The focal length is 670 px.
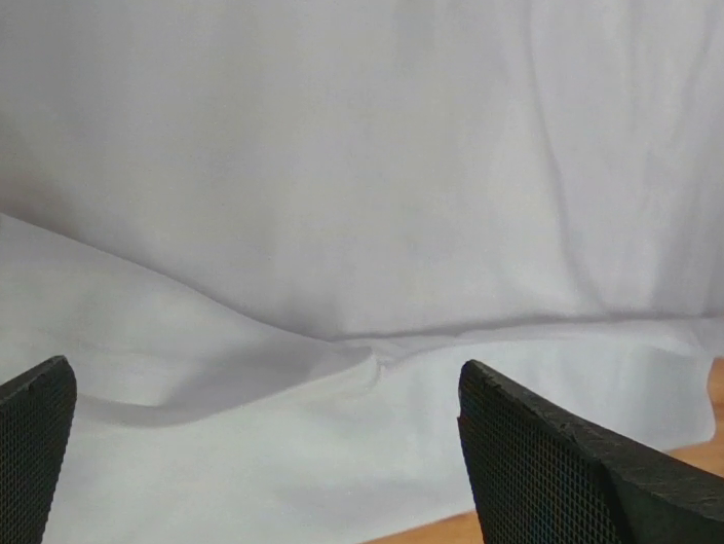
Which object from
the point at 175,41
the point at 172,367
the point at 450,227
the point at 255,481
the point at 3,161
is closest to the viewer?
the point at 3,161

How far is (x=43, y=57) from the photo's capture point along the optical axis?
0.196 metres

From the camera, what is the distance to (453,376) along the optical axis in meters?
0.361

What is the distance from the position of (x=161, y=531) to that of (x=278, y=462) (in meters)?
0.059

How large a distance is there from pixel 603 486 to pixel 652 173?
1.288ft

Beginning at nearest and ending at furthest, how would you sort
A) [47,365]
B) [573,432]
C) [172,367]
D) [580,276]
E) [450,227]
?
[573,432] → [47,365] → [172,367] → [450,227] → [580,276]

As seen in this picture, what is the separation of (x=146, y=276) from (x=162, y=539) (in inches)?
4.42

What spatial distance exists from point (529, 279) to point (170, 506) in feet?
0.747

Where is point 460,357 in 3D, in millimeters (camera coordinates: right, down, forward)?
(50, 45, 361)

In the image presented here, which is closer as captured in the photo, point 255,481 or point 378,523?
point 255,481

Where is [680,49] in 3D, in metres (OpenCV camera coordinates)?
(0.187, -0.132, 0.430)

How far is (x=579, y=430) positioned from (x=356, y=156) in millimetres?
196

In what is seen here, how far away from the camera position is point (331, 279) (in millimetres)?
291

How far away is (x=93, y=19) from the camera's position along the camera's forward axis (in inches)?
8.03

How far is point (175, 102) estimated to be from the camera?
228mm

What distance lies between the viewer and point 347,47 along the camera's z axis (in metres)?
0.271

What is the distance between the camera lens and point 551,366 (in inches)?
16.48

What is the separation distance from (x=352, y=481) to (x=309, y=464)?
3.2 cm

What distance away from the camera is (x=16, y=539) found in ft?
0.347

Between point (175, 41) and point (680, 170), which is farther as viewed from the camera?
point (680, 170)

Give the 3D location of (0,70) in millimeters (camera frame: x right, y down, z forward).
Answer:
(-109, -61, 189)

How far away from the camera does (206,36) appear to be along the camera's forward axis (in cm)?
23.0
